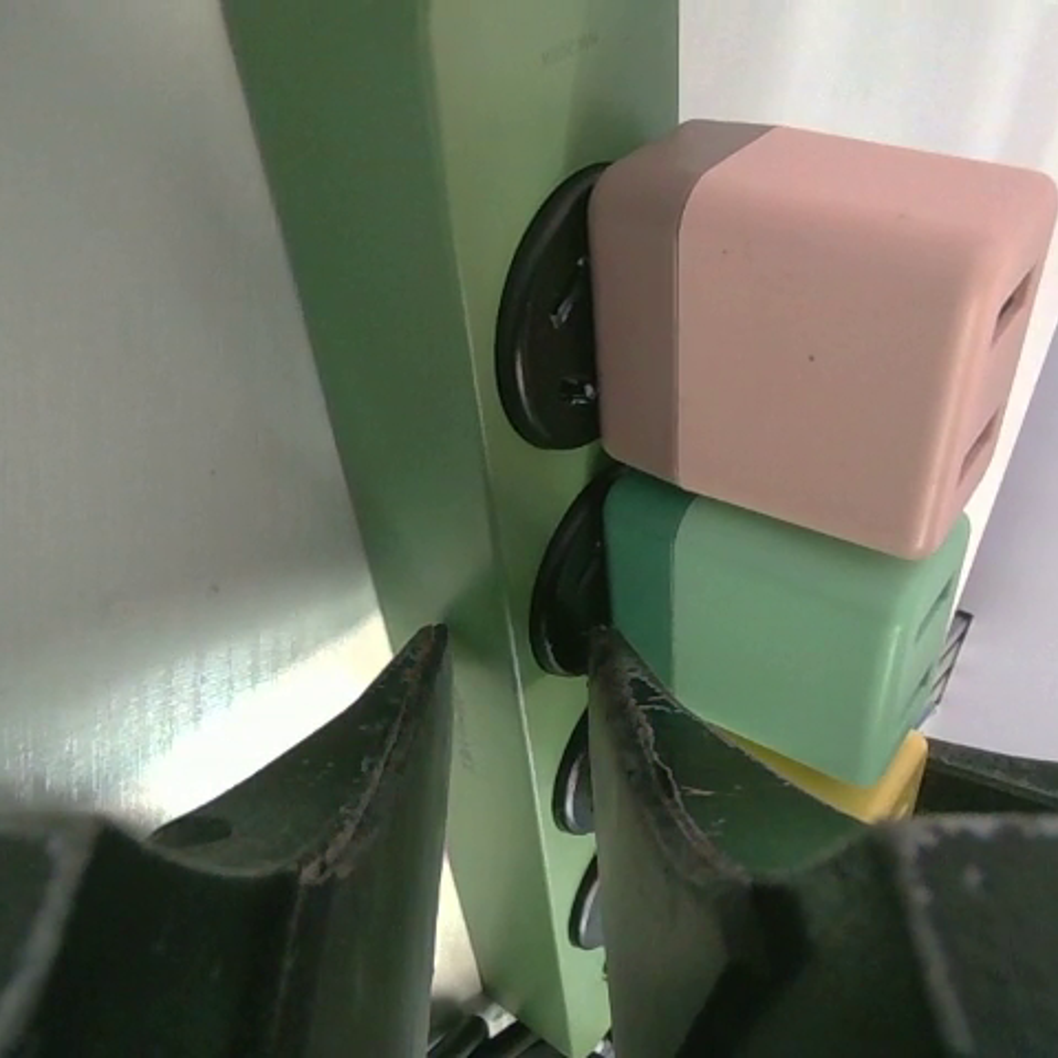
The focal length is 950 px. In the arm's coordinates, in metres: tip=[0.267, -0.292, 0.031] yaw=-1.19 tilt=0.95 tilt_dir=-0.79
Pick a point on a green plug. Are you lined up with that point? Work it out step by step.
Green plug: at (783, 629)
Going straight down, the gripper lands at: (519, 645)
Error right in the picture: about 0.007 m
Error up in the picture: about 0.017 m
Picture right, in the arm's axes = (cos(yaw), sin(yaw)) = (cos(-1.19), sin(-1.19)) = (0.372, -0.928)
Picture up, in the arm's axes = (-sin(yaw), cos(yaw)) = (0.928, 0.372)
Move = error right * picture right + error up * picture up = 0.007 * (0.372, -0.928) + 0.017 * (0.928, 0.372) = (0.018, 0.000) m
New position = tip + move = (0.267, -0.292) + (0.018, 0.000) = (0.285, -0.292) m
Length of the move = sqrt(0.018^2 + 0.000^2) = 0.018 m
Lined up (within 0.02 m)? 0.018 < 0.02, so yes
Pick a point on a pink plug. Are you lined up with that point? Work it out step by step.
Pink plug: at (812, 331)
Going straight down, the gripper lands at: (519, 645)
Error right in the picture: about 0.001 m
Error up in the picture: about 0.060 m
Picture right, in the arm's axes = (cos(yaw), sin(yaw)) = (cos(-1.19), sin(-1.19)) = (0.372, -0.928)
Picture up, in the arm's axes = (-sin(yaw), cos(yaw)) = (0.928, 0.372)
Move = error right * picture right + error up * picture up = 0.001 * (0.372, -0.928) + 0.060 * (0.928, 0.372) = (0.056, 0.021) m
New position = tip + move = (0.267, -0.292) + (0.056, 0.021) = (0.323, -0.271) m
Length of the move = sqrt(0.056^2 + 0.021^2) = 0.060 m
Lined up (within 0.02 m)? 0.060 >= 0.02, so no
